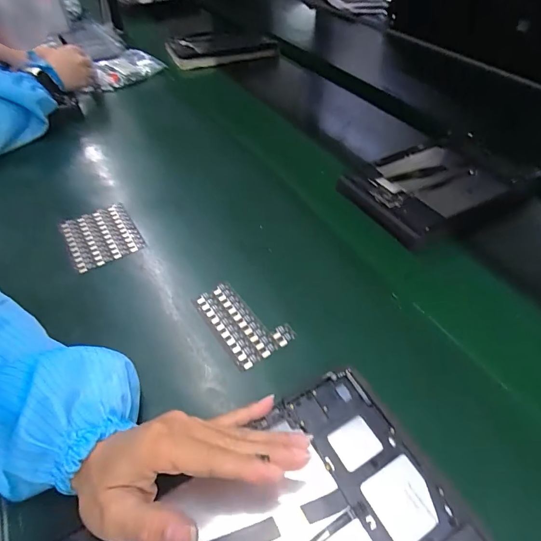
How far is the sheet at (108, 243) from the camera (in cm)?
46.5
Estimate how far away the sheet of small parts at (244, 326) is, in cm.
37.3
